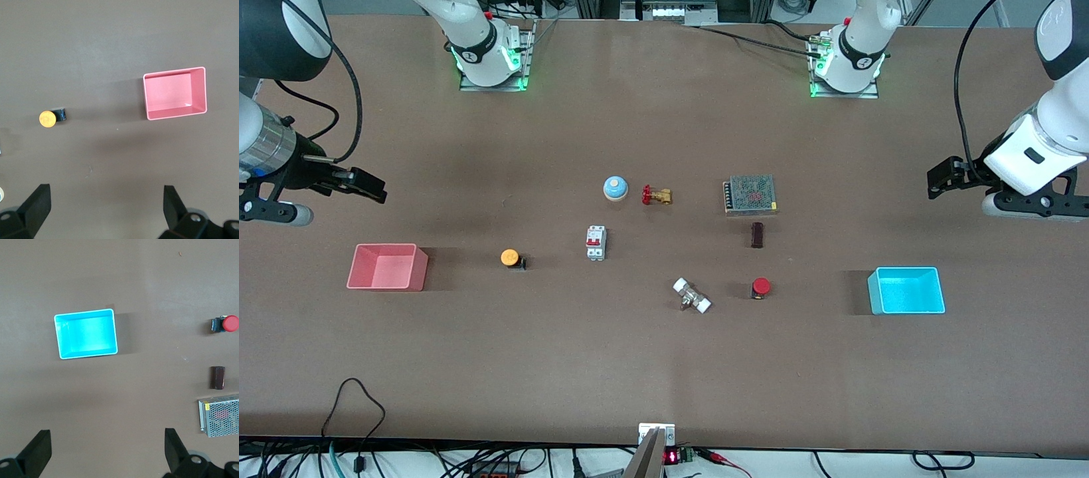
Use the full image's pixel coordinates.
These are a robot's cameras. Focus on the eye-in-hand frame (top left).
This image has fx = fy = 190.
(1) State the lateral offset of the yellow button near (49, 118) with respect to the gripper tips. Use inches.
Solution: Left 6.0 in
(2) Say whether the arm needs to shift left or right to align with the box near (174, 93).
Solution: Right
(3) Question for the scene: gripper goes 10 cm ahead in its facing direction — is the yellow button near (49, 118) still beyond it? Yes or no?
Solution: Yes
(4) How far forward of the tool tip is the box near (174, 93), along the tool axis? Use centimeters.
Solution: 36.3 cm
